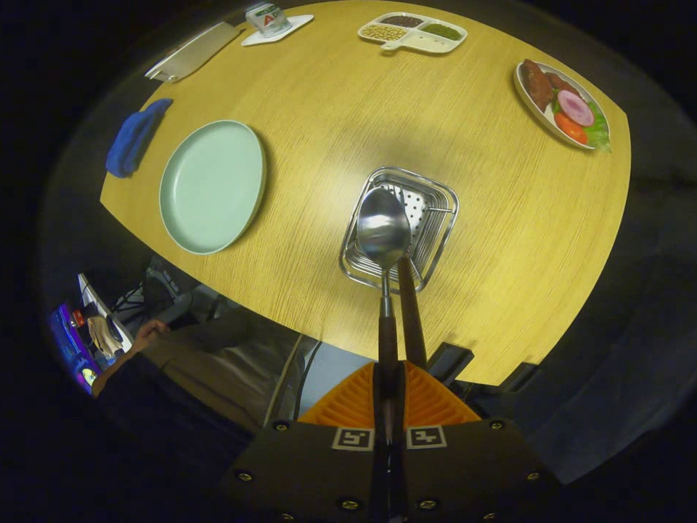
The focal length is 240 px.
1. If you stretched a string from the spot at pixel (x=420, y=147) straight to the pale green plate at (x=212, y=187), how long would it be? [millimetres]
292 millimetres.
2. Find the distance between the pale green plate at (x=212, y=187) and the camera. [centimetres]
29.5 centimetres.
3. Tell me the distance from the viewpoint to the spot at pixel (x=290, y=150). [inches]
10.8 inches.
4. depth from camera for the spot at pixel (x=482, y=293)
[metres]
0.281 metres.
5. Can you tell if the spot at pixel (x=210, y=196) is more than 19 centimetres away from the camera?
Yes.
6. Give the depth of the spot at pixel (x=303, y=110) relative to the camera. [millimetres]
255 millimetres.
